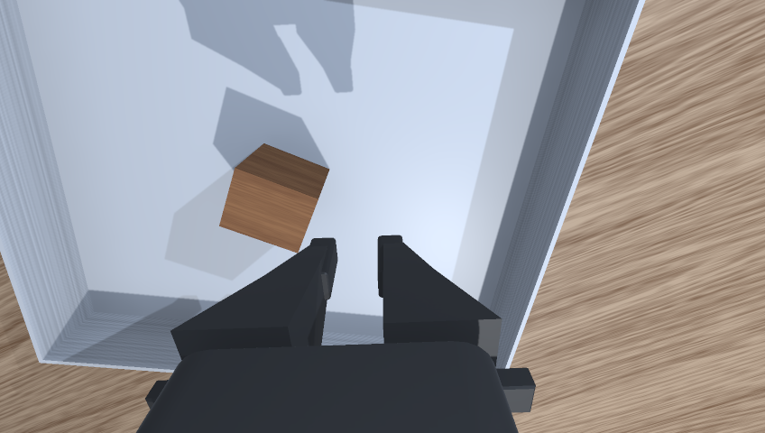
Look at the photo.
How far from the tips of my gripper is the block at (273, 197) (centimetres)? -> Approx. 5.9 centimetres
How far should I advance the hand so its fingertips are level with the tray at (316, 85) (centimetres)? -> Approx. 9.2 centimetres
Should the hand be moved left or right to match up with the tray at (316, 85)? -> Left
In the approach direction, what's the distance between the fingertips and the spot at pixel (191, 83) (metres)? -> Approx. 0.091 metres
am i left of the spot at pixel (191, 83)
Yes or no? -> No
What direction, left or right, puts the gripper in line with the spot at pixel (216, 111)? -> Left
